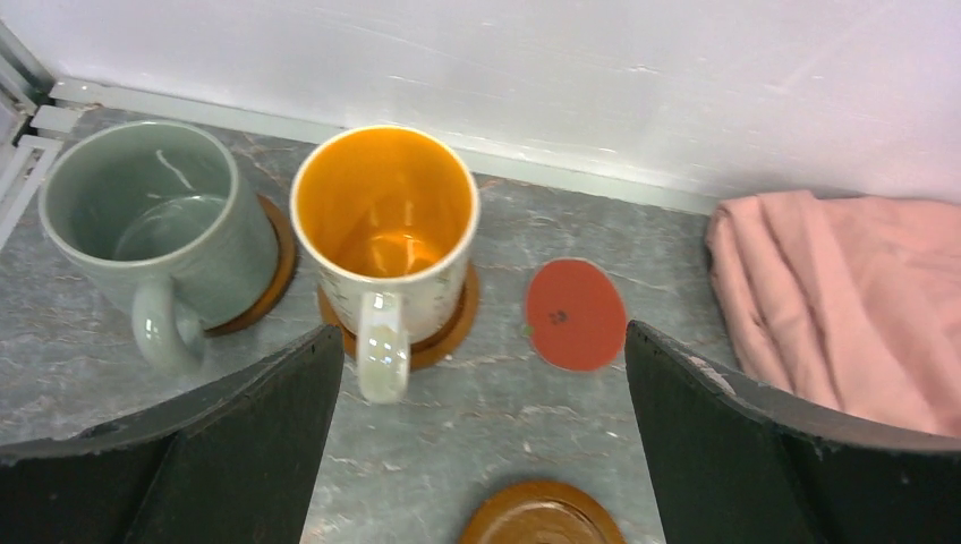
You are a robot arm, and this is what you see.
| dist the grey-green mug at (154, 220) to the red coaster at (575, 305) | 0.29 metres |
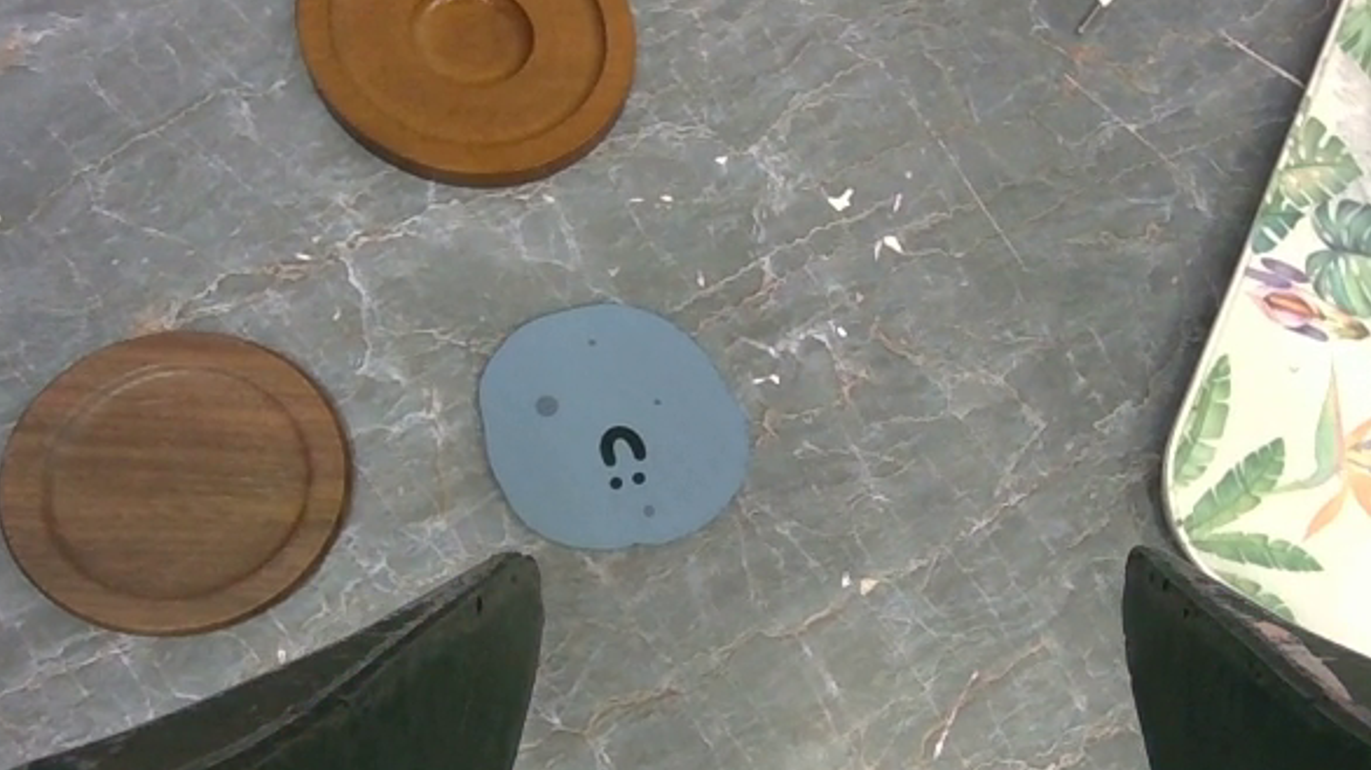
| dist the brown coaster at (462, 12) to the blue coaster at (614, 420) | 0.15 metres |
